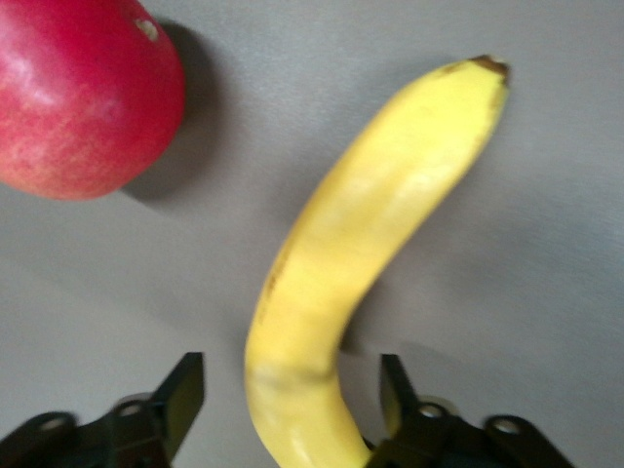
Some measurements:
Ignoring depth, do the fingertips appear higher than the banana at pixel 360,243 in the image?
No
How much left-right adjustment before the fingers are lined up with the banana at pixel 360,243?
Right: 2.6 cm
